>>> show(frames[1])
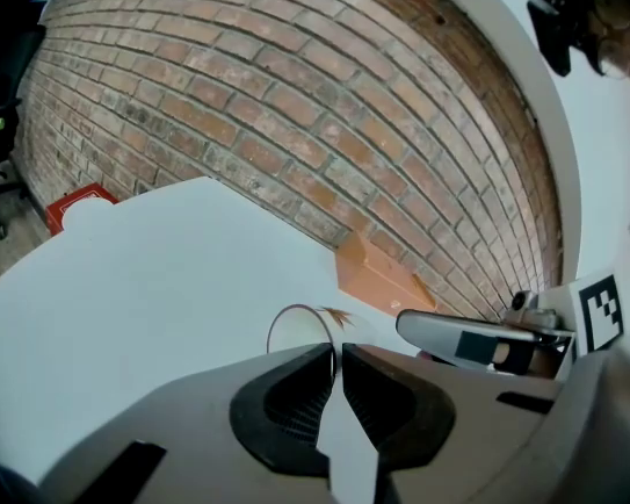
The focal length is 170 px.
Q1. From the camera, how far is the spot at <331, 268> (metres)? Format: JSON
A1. {"result_m": 0.348}

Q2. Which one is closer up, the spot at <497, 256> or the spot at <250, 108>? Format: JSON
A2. {"result": "spot at <250, 108>"}

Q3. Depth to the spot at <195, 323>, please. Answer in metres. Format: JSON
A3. {"result_m": 0.127}

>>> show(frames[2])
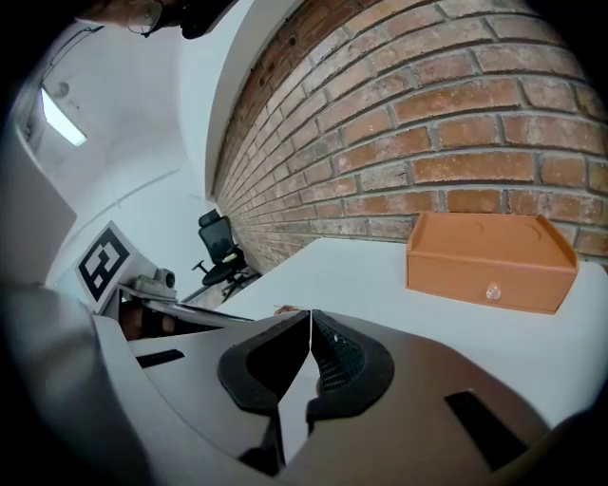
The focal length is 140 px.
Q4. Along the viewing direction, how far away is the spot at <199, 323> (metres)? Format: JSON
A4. {"result_m": 0.086}

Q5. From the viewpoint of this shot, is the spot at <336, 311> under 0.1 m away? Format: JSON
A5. {"result": false}

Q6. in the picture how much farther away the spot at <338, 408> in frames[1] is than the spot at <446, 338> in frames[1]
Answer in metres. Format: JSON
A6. {"result_m": 0.033}

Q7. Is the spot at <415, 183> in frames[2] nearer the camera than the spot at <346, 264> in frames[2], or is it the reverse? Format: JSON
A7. {"result": "spot at <415, 183> in frames[2]"}

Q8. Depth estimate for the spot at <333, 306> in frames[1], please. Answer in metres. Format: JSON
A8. {"result_m": 0.257}

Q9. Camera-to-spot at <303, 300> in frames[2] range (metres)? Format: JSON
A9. {"result_m": 0.254}

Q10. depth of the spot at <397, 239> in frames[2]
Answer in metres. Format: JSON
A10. {"result_m": 0.306}

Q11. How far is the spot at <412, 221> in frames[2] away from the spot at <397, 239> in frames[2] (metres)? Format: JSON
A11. {"result_m": 0.059}

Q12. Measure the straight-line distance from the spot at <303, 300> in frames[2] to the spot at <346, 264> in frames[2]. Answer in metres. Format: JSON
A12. {"result_m": 0.125}

